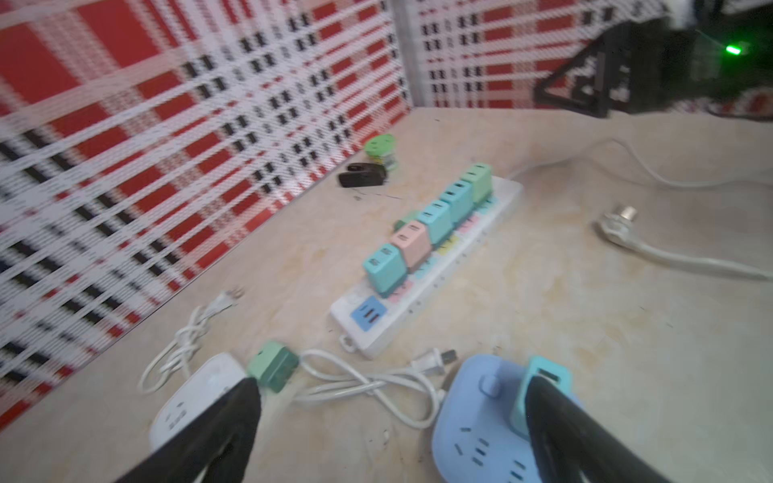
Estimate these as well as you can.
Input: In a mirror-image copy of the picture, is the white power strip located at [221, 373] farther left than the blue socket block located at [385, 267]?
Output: no
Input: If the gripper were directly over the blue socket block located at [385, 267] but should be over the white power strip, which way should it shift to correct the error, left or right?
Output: left
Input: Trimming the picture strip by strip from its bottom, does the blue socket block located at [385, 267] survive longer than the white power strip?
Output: yes
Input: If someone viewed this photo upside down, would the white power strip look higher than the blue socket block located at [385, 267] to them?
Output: yes
